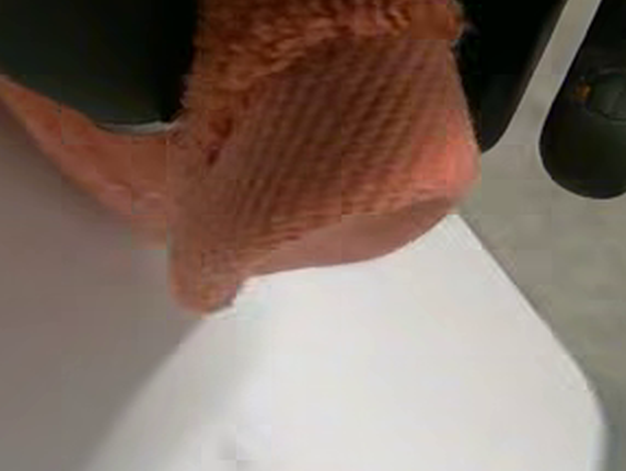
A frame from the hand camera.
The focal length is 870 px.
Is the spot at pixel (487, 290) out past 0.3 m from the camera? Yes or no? Yes
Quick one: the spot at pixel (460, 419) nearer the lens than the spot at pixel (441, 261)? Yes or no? Yes
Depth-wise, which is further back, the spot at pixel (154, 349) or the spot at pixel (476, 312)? spot at pixel (476, 312)
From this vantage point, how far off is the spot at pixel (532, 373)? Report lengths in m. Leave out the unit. 0.671
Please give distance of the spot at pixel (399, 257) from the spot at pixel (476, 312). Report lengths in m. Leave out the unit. 0.088
